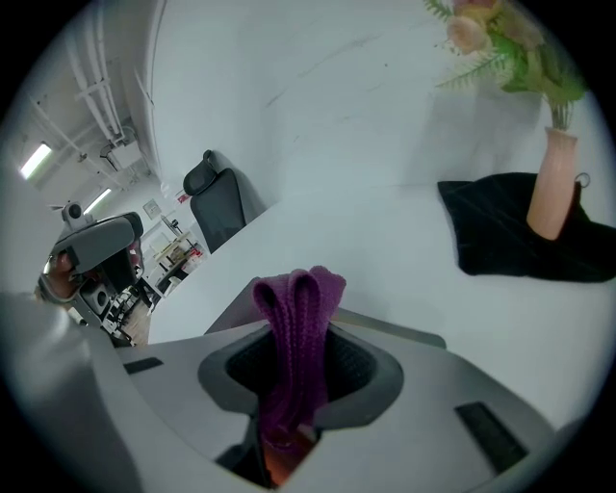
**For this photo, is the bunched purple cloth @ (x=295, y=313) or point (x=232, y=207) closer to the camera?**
The bunched purple cloth @ (x=295, y=313)

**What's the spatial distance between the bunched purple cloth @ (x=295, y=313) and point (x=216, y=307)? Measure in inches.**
8.3 in

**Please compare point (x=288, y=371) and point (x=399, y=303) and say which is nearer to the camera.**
Point (x=288, y=371)

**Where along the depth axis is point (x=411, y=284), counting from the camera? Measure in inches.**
5.0 in

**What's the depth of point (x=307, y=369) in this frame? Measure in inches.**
3.0 in

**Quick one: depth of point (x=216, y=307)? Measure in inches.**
8.5 in

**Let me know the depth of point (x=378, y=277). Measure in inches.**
5.9 in

